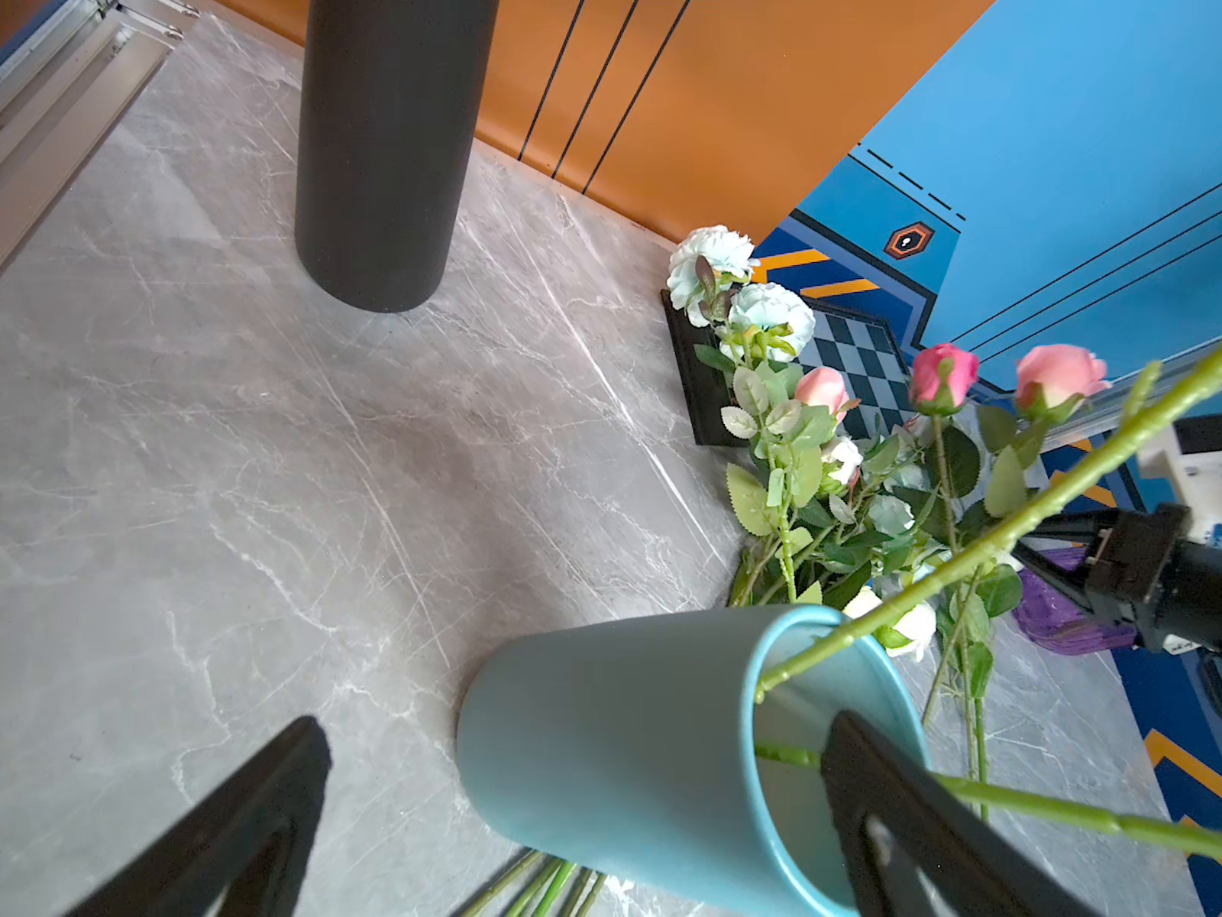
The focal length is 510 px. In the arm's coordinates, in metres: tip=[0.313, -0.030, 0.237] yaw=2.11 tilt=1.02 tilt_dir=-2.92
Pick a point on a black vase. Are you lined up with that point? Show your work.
Black vase: at (394, 55)
Going straight down, the gripper lands at: (390, 736)
Offset right in the image ≈ -0.065 m
Offset up in the image ≈ 0.253 m
Image right, in the arm's axes = (cos(yaw), sin(yaw)) = (cos(2.11), sin(2.11)) = (-0.513, 0.858)
Image up, in the arm's axes = (-sin(yaw), cos(yaw)) = (-0.858, -0.513)
Move = offset right · image right + offset up · image up = -0.065 · (-0.513, 0.858) + 0.253 · (-0.858, -0.513) = (-0.184, -0.186) m
New position = tip + move = (0.313, -0.030) + (-0.184, -0.186) = (0.129, -0.216) m
Distance to move = √((-0.184)² + (-0.186)²) = 0.262 m
Lined up (within 0.02 m)? 0.262 ≥ 0.02, so no
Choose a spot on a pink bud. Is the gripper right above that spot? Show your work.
Pink bud: at (822, 387)
Going straight down, the gripper lands at: (390, 736)
Offset right in the image ≈ 0.295 m
Offset up in the image ≈ 0.243 m
Image right, in the arm's axes = (cos(yaw), sin(yaw)) = (cos(2.11), sin(2.11)) = (-0.513, 0.858)
Image up, in the arm's axes = (-sin(yaw), cos(yaw)) = (-0.858, -0.513)
Move = offset right · image right + offset up · image up = 0.295 · (-0.513, 0.858) + 0.243 · (-0.858, -0.513) = (-0.360, 0.128) m
New position = tip + move = (0.313, -0.030) + (-0.360, 0.128) = (-0.047, 0.098) m
Distance to move = √((-0.360)² + 0.128²) = 0.382 m
Lined up (within 0.02 m)? 0.382 ≥ 0.02, so no
